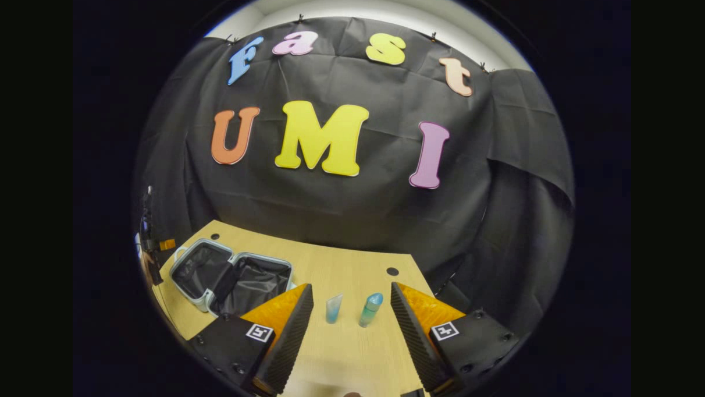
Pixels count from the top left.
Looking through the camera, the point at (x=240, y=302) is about 39 cm away.
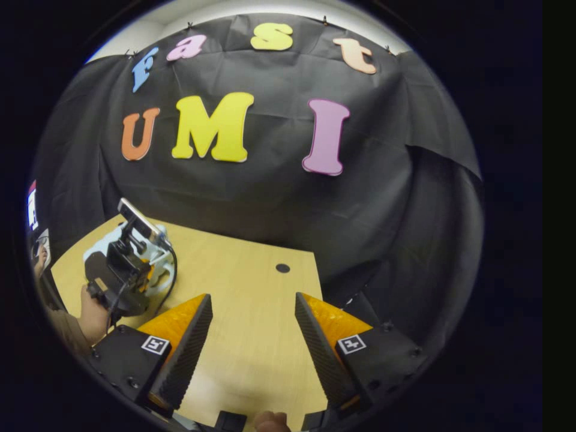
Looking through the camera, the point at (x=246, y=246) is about 78 cm away.
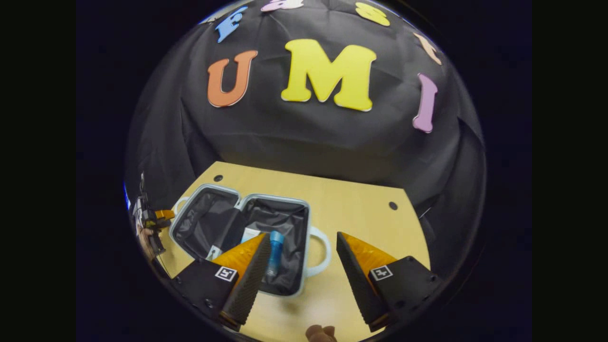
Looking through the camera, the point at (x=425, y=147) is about 54 cm away.
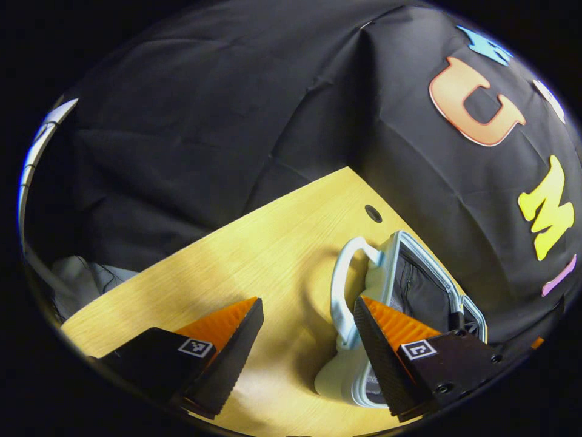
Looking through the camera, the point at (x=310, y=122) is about 50 cm away.
